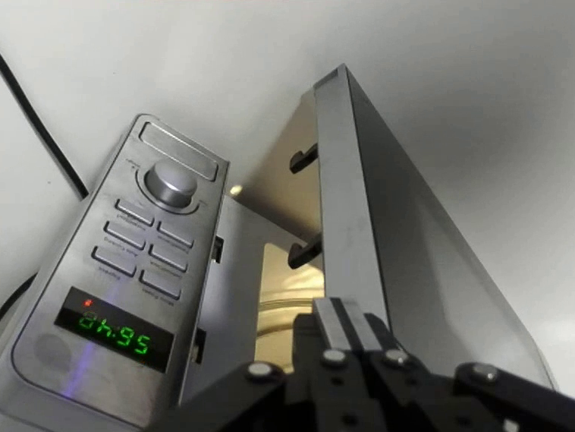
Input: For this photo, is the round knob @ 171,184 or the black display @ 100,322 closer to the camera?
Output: The black display.
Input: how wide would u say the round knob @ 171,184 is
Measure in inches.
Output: Around 1.2 inches, I'd say.
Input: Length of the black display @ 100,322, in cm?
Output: I'd say 5.4 centimetres.
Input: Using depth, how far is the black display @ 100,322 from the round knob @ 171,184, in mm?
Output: Around 110 millimetres.
